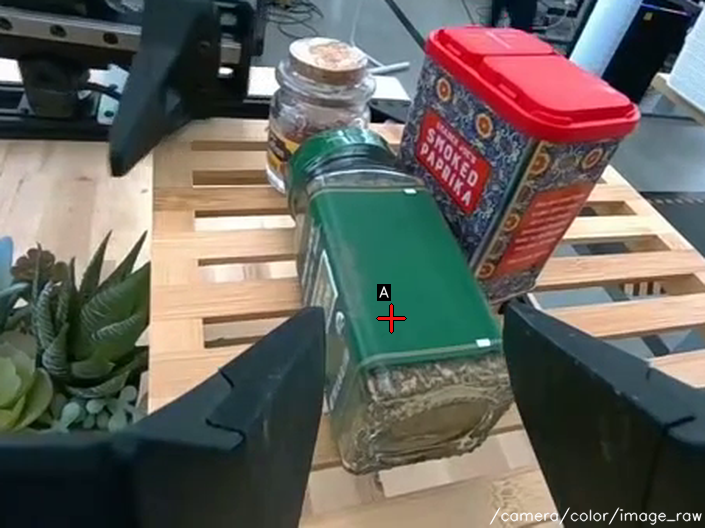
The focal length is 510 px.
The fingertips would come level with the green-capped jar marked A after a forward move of 1.1 centimetres.
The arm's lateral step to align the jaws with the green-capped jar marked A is 0.4 centimetres left.
